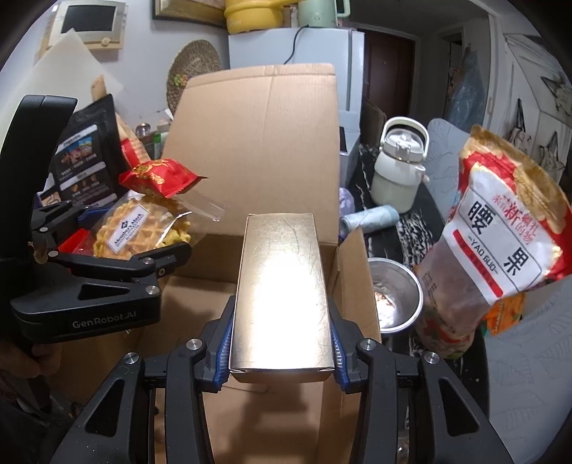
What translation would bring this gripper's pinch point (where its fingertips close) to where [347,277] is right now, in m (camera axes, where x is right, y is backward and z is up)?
(0.055, -0.052, 0.007)

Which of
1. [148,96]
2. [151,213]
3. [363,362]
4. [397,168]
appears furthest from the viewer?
[148,96]

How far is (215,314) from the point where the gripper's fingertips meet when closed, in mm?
161

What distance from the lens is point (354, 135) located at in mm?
461

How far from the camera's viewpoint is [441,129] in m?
0.466

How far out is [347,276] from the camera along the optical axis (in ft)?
0.597

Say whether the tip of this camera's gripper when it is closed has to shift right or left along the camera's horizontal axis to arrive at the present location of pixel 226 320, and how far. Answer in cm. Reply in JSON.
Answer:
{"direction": "left", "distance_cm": 2.5}

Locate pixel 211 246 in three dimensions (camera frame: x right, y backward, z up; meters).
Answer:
(-0.082, -0.247, -0.003)

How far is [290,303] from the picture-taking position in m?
0.096

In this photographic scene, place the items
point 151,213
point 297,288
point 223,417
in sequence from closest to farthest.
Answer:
point 297,288, point 151,213, point 223,417

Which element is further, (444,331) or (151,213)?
(444,331)

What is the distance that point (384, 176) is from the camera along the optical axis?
0.366 metres

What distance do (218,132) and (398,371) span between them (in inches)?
11.13

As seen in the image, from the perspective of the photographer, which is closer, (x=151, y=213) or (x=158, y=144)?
(x=151, y=213)

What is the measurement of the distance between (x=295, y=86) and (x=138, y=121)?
475 millimetres

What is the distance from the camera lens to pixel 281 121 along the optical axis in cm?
23.2

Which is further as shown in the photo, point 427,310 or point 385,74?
point 385,74

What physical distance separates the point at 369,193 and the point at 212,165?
36.4cm

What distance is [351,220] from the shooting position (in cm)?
33.9

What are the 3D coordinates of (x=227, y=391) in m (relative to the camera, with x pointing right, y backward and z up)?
(-0.057, -0.189, -0.155)

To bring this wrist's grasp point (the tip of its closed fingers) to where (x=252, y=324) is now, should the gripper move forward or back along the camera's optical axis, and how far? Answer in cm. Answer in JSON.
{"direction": "back", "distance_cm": 3.9}

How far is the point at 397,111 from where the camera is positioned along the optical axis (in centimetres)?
266.1

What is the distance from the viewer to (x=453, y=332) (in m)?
0.159

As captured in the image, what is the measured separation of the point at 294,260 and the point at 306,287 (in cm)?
1.7

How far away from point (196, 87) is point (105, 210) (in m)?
0.235

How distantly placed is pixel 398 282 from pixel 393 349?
8.4 cm

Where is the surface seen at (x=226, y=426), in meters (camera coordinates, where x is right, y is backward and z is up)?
(-0.055, -0.160, -0.185)
